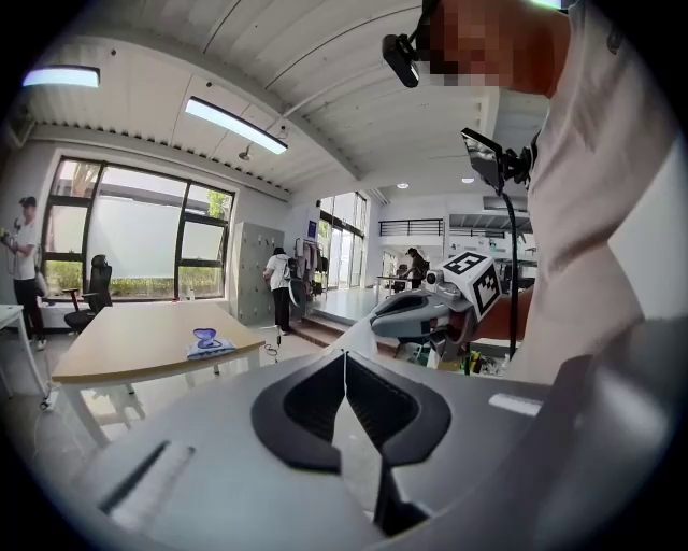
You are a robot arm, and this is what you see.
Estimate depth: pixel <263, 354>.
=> 1.92 m
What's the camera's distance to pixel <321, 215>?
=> 5.08 m
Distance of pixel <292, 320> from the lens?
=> 3.06 m
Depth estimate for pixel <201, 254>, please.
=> 2.60 m
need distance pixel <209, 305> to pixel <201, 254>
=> 2.20 m
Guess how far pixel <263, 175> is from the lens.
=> 2.87 m
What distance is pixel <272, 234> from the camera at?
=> 3.08 m
